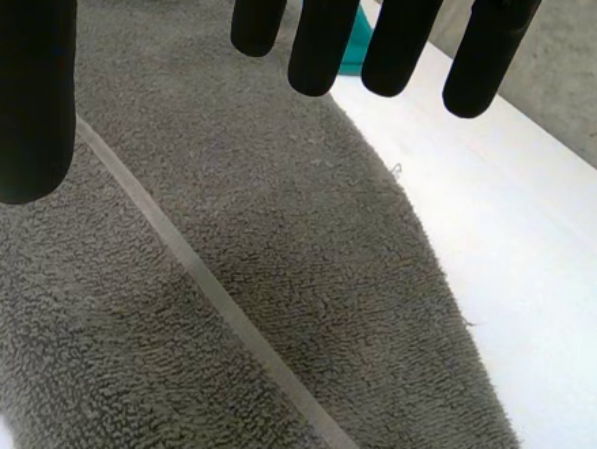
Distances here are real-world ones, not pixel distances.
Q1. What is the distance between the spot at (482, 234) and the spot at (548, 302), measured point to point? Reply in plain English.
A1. About 5.7 centimetres apart.

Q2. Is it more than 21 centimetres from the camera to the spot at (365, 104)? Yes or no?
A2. Yes

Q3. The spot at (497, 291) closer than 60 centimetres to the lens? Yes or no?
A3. Yes

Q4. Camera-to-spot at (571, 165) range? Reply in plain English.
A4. About 49.7 centimetres from the camera.

